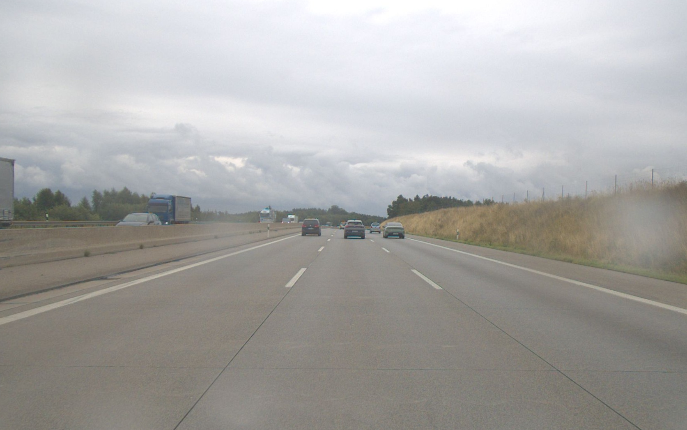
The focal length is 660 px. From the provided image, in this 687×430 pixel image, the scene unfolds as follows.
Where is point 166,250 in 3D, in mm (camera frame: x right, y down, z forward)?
(-7521, 1424, 28550)

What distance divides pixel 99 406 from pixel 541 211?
49302mm

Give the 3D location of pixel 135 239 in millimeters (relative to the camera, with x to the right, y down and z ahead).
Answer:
(-8298, 936, 26827)

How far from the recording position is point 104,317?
10258 millimetres

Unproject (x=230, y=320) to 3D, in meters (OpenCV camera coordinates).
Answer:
(-1.72, 1.52, 10.14)

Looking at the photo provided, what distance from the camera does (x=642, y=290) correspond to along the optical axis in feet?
50.0

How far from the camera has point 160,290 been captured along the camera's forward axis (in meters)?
14.4

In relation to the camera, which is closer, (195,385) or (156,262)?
(195,385)

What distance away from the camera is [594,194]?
4518 centimetres

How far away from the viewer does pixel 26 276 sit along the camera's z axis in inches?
622

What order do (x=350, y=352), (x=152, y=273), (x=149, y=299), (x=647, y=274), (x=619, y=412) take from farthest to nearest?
(x=647, y=274), (x=152, y=273), (x=149, y=299), (x=350, y=352), (x=619, y=412)

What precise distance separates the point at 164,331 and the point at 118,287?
19.8ft

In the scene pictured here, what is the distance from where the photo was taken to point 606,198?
135ft

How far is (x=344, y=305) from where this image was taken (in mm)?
11991

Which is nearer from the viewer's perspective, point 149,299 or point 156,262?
point 149,299

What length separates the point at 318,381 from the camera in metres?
6.35

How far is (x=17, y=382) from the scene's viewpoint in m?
6.24

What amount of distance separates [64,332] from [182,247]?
22.3 metres

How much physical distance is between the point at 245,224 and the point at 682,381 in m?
51.7

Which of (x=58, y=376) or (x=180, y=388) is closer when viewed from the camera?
(x=180, y=388)

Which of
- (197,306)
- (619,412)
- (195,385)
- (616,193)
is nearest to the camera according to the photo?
(619,412)

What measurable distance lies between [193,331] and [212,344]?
39.3 inches

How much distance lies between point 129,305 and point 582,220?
35152mm
